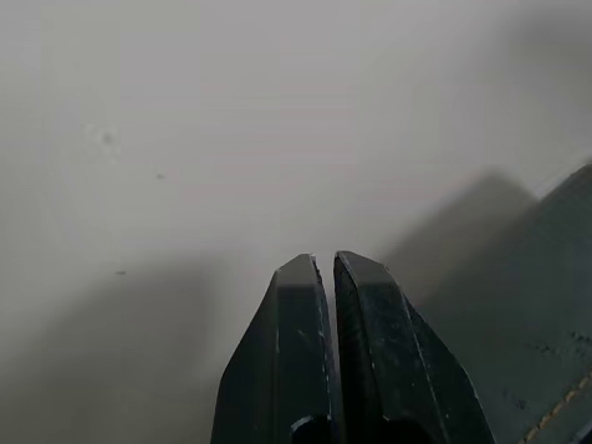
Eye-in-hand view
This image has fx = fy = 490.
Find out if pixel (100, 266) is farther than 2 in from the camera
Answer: Yes.
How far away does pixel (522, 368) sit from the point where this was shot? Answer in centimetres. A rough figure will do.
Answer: 9 cm.
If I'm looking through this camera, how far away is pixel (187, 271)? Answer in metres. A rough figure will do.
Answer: 0.12 m.
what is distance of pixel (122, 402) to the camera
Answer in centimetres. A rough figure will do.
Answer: 11 cm.
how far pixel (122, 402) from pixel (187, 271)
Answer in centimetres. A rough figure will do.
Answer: 3 cm.
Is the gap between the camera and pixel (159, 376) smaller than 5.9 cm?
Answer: No.
